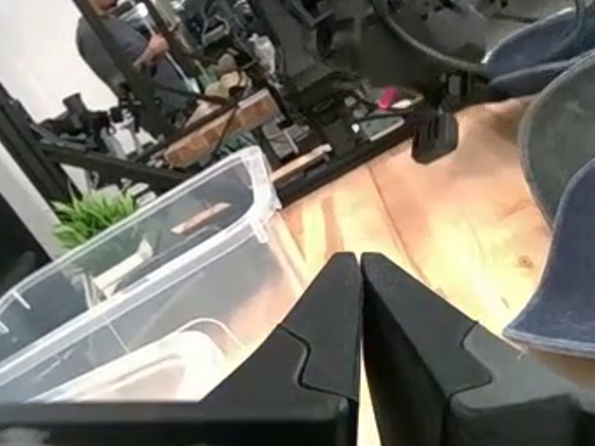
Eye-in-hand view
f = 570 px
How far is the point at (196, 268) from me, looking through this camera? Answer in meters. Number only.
0.319
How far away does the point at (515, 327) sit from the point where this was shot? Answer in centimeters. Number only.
33.8
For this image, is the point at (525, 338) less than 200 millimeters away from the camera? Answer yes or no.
No.
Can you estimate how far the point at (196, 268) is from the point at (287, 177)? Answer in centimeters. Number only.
50.1
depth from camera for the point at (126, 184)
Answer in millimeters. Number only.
770
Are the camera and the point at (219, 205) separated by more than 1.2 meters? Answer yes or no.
No.
